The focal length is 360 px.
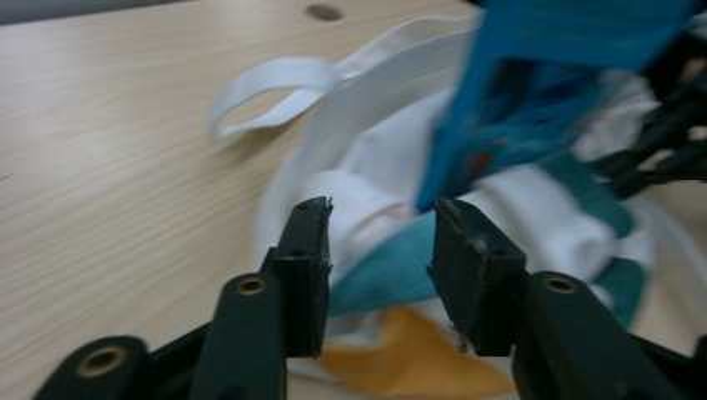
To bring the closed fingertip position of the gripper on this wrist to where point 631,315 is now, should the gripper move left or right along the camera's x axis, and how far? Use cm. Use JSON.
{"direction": "right", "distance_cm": 14.2}

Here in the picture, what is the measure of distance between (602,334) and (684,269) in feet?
1.037

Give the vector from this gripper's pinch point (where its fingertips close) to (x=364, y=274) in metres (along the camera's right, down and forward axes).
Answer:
(-0.005, 0.023, 0.035)

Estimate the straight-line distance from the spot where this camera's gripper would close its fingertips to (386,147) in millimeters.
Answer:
119

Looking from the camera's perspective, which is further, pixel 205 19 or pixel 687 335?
pixel 205 19

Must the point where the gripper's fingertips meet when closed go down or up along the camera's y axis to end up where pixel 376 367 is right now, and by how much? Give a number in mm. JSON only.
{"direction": "down", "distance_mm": 73}

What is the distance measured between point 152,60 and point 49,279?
223 mm

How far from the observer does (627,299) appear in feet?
0.653

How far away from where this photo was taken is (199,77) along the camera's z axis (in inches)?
12.97

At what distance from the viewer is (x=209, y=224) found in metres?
0.231

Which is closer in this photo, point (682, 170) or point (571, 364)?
point (571, 364)

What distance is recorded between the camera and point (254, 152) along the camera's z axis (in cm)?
28.0

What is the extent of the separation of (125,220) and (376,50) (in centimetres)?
27.9

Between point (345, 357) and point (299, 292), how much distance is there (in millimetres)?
111

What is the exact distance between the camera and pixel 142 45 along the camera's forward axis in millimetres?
345

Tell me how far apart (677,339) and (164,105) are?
411mm

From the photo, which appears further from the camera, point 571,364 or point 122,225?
point 122,225

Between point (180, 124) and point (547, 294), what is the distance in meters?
0.291

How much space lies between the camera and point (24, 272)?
19.2cm

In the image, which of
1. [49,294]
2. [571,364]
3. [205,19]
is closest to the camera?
[571,364]

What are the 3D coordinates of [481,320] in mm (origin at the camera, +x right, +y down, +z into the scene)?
(27, 25, 76)

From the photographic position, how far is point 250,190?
0.836 ft

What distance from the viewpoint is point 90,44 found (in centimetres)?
33.1

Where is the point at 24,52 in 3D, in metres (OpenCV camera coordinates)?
(-0.281, -0.126, 0.306)

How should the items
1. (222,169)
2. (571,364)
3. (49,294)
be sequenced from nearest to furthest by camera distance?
(571,364)
(49,294)
(222,169)

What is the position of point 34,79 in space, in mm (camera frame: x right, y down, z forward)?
(-256, -97, 288)

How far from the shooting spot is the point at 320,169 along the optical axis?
223 millimetres
